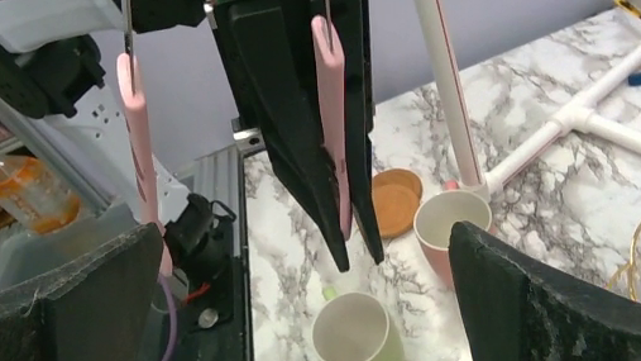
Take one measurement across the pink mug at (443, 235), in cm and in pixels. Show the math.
Physical size ≈ 8.8 cm
Endpoints: (427, 259), (473, 194)
Apparent size = √((473 - 427)² + (259 - 194)²) = 80 px
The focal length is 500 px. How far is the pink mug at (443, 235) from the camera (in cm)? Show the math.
Distance from the camera = focal length × physical size / apparent size = 500 × 8.8 / 80 = 55.0 cm
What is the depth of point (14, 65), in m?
0.449
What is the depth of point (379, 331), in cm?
53.3
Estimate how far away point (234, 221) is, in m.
0.805
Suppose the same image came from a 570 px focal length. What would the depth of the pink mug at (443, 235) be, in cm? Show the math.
Distance from the camera = focal length × physical size / apparent size = 570 × 8.8 / 80 = 62.7 cm
